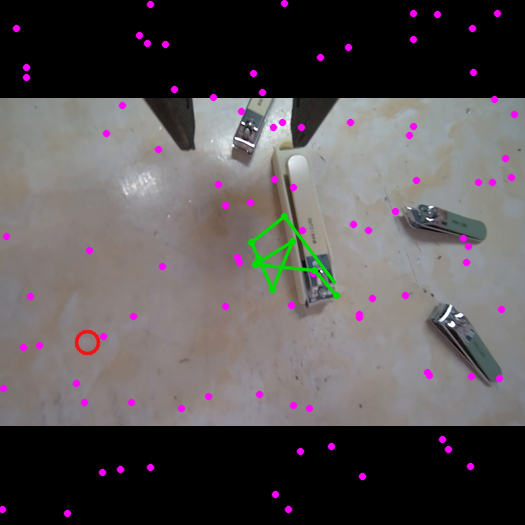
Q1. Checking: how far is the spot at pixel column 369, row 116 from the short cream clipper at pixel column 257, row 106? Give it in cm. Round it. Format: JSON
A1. {"estimate_cm": 7}

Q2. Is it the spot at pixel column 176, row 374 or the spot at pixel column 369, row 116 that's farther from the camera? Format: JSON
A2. {"estimate": "spot at pixel column 369, row 116"}

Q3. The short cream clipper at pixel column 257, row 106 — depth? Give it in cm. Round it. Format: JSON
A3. {"estimate_cm": 13}

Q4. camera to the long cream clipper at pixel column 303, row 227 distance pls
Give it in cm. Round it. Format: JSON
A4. {"estimate_cm": 13}

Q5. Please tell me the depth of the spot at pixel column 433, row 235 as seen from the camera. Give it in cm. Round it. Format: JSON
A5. {"estimate_cm": 15}

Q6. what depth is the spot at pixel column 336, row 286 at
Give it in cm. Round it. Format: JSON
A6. {"estimate_cm": 14}

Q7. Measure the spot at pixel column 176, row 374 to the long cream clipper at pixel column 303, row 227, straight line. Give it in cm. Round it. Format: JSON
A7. {"estimate_cm": 10}

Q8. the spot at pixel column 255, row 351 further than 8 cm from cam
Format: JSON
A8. {"estimate": true}

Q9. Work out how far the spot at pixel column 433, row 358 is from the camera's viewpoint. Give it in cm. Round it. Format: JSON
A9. {"estimate_cm": 15}

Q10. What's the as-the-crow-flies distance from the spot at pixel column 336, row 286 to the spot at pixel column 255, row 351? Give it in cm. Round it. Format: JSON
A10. {"estimate_cm": 6}

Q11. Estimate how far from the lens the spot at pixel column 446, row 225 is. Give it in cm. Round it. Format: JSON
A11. {"estimate_cm": 15}

